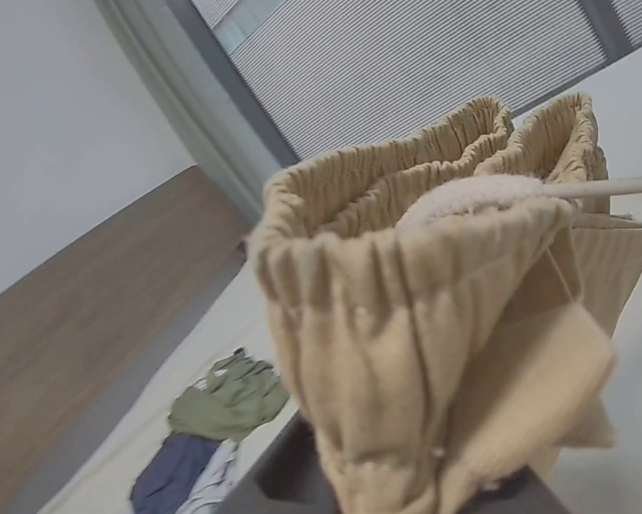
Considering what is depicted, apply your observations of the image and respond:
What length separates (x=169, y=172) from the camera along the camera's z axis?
1547 millimetres

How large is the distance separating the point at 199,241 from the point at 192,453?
0.979m

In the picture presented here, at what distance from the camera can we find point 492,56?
111.7 cm

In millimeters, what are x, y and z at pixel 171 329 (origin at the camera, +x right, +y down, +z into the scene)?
(-510, 258, 1263)

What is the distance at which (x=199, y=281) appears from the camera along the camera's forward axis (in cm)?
140.2

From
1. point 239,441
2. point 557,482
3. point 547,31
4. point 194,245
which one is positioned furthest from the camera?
point 194,245

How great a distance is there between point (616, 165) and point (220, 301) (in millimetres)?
1261

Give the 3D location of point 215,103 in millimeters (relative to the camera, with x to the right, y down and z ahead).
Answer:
(-461, -619, 1451)

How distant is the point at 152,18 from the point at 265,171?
838mm

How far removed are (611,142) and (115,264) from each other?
142.1 centimetres

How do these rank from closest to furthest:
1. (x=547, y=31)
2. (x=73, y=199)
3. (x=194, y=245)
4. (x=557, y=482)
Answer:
(x=557, y=482), (x=547, y=31), (x=73, y=199), (x=194, y=245)

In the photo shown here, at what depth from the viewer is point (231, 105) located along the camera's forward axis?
4.805ft

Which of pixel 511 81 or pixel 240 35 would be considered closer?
pixel 511 81

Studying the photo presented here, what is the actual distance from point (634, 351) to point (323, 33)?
1496mm

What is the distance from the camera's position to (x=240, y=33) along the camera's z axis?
148.4 cm

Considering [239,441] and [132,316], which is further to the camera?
[132,316]

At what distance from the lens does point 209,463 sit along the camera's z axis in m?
0.585

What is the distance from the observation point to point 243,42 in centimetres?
150.3

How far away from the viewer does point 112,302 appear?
3.811 feet

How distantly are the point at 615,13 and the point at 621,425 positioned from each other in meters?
1.271

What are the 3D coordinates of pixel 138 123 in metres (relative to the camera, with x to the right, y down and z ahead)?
(-0.814, -0.537, 1.480)

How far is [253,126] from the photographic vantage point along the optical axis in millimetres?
1523

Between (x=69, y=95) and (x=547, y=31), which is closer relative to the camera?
(x=547, y=31)
